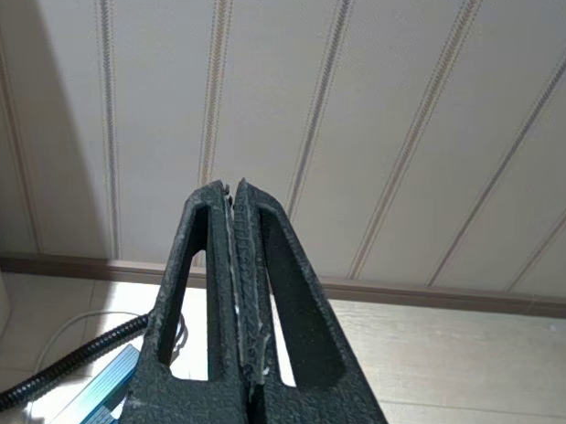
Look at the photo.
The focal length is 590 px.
> Is the spot at (549, 350) set back farther from the camera than the spot at (430, 94)?
yes
> Is the spot at (518, 403) set back farther from the camera than the spot at (173, 111)?
yes
> Distance from the spot at (315, 143) to the spot at (173, 111), in metres? Answer in a sentence.
Taking depth into account, the spot at (173, 111) and the spot at (315, 143) are 0.179 meters apart.
> What is the depth value of the spot at (176, 159), in metres? Tell me briefly.
The spot at (176, 159) is at a depth of 0.765 meters.
> camera to the spot at (111, 189) distance pls
Report lengths in metres. Answer in a sentence.
The camera's distance to the spot at (111, 189) comes out to 0.807 meters.
> distance camera the spot at (315, 143)
Report lengths in metres. Tell me briefly.
The spot at (315, 143) is at a depth of 0.746 meters.
